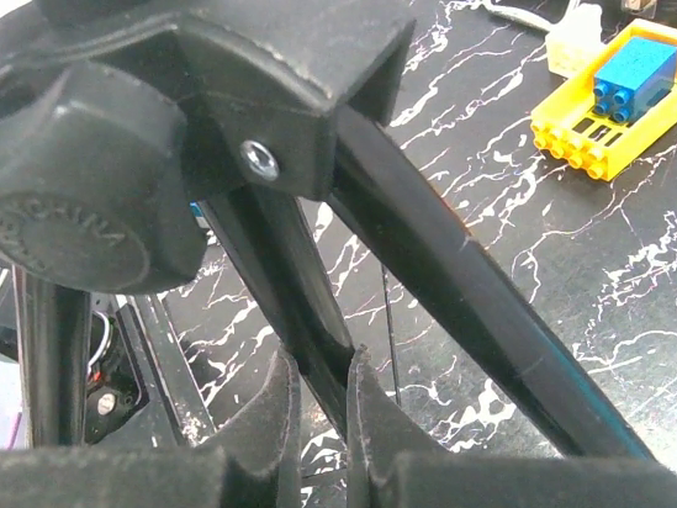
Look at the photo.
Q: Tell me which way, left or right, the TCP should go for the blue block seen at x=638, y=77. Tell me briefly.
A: I'm going with right.
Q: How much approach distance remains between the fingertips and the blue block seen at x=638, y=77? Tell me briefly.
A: 23.0 centimetres along the approach axis.
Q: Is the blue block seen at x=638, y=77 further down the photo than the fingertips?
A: No.
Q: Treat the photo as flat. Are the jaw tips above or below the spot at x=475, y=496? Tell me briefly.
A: The jaw tips appear above the spot at x=475, y=496 in the photo.
